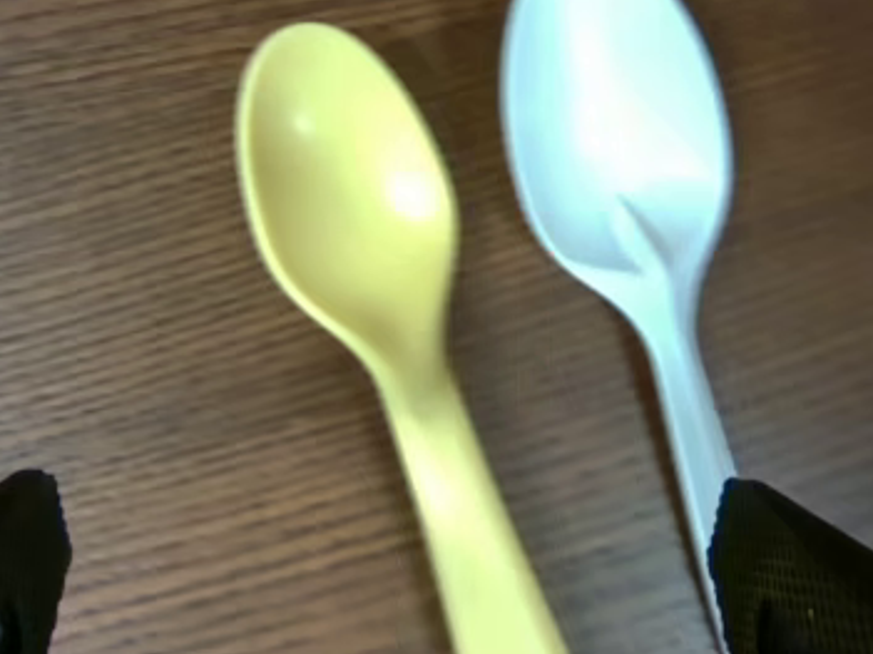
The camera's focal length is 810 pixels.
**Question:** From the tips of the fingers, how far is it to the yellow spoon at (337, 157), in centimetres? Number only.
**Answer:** 5.9

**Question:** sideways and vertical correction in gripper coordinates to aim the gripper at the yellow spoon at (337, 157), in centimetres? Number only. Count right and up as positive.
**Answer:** (-0.9, 2.5)

